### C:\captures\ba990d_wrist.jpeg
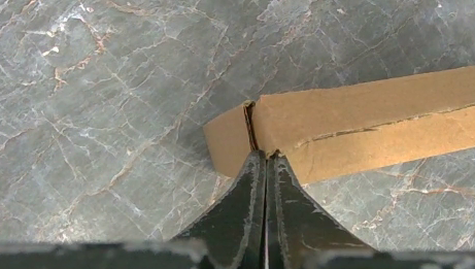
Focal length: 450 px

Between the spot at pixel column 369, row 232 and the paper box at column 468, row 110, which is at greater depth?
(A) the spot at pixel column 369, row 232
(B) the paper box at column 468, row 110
A
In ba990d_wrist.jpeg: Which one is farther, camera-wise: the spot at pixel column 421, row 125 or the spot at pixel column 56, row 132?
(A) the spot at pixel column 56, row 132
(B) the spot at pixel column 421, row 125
A
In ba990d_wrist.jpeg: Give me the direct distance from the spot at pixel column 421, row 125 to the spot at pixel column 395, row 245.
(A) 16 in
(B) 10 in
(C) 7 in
C
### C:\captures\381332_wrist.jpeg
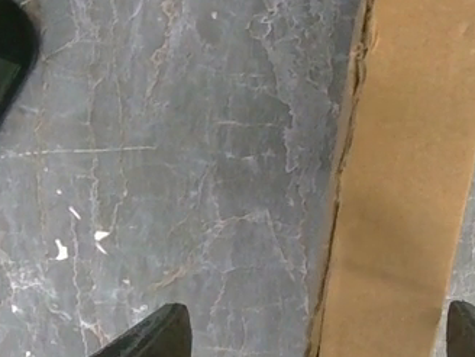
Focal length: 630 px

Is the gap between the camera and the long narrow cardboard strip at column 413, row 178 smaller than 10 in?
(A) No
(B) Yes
B
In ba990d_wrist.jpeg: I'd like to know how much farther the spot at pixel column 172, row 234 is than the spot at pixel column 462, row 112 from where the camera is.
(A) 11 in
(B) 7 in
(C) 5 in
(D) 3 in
C
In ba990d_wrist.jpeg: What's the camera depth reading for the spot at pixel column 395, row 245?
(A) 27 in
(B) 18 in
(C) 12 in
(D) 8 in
C
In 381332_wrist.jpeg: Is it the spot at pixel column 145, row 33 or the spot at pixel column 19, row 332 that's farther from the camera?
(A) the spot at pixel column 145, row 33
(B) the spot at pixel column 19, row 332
B
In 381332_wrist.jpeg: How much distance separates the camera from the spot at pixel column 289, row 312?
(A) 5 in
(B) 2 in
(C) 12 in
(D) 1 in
C
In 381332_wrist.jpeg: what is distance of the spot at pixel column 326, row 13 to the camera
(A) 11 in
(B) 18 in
A
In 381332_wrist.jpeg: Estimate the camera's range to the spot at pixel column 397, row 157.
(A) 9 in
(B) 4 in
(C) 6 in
C
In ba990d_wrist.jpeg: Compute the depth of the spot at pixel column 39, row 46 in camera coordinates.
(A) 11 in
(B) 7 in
A
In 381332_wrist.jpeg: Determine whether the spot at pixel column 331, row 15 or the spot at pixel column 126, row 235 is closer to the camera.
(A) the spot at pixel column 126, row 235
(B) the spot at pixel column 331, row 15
B
